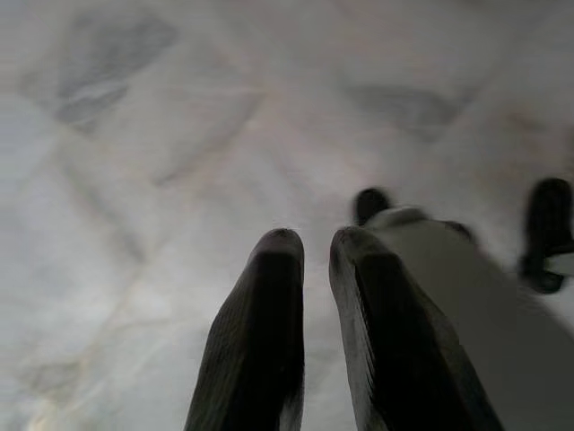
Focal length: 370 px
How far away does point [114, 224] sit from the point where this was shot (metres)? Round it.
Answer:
0.67 m
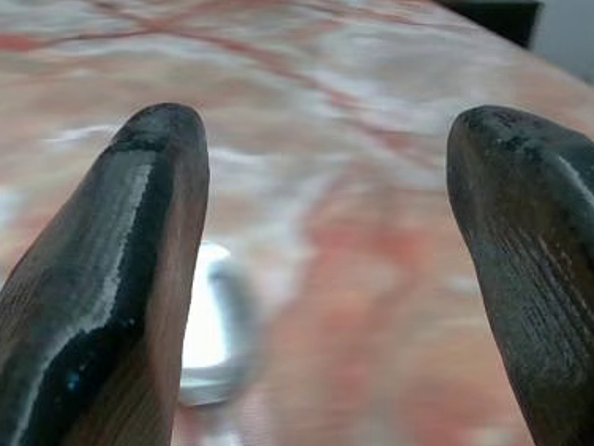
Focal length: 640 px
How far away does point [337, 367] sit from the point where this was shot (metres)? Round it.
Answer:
0.19 m
